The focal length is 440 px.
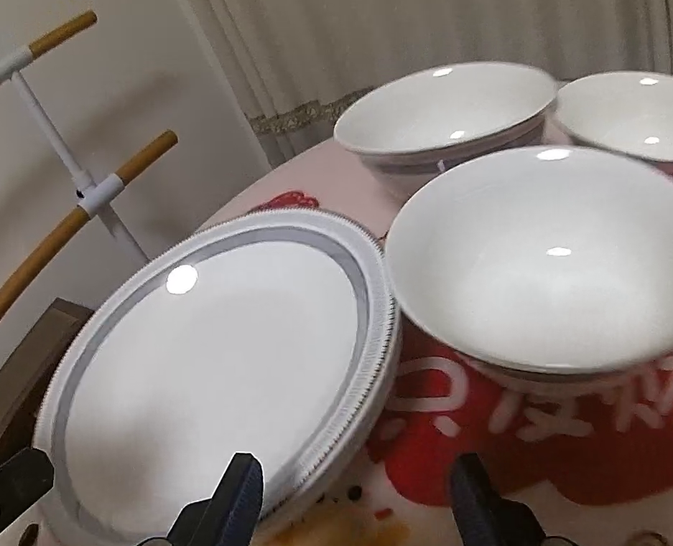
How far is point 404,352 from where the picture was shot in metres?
0.179

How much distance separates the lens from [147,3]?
119.5cm

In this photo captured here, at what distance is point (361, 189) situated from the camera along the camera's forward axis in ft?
0.977

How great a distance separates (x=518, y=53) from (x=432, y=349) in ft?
3.310

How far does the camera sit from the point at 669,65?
654mm

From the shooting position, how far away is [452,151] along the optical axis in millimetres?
180

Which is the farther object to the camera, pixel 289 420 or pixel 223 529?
pixel 289 420

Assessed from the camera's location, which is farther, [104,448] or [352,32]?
[352,32]

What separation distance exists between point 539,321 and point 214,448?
0.134 meters

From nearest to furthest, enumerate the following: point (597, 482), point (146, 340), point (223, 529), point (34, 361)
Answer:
1. point (223, 529)
2. point (597, 482)
3. point (146, 340)
4. point (34, 361)

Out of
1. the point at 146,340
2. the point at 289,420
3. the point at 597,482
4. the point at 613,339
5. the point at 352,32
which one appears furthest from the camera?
the point at 352,32

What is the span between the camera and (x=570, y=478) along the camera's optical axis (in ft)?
0.375

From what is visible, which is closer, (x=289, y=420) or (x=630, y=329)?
(x=630, y=329)

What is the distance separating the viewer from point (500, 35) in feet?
2.955

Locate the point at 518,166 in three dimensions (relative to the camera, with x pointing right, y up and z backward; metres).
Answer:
(0.070, 0.044, -0.161)

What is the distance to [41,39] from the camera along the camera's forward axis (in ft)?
2.524

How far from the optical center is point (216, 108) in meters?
1.502

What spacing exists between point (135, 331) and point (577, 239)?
0.719ft

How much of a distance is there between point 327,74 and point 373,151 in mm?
1181

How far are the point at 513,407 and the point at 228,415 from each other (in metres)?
0.112

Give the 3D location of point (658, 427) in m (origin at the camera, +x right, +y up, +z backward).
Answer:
(0.108, -0.047, -0.112)

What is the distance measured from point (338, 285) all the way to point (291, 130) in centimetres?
137.3

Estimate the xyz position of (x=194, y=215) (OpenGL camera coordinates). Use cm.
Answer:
(-50.9, 21.9, -153.8)
